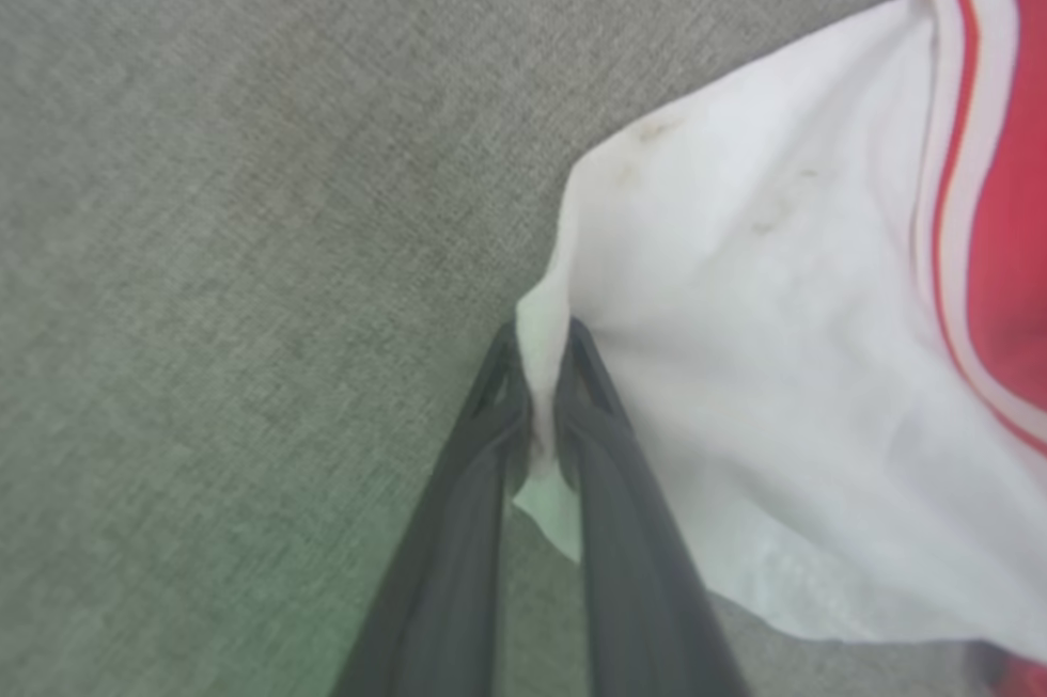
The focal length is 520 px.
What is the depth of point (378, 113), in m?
0.089
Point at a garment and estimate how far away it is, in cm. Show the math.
Position in the image: (799, 284)
Edges: (885, 3), (885, 639)
Apparent span = 639 - 3 = 636 px
Real span ~ 12.6 cm
Depth = focal length * real span / apparent span = 520 * 12.6 / 636 = 10.3 cm
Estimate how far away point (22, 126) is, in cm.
8.4
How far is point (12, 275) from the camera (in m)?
0.085
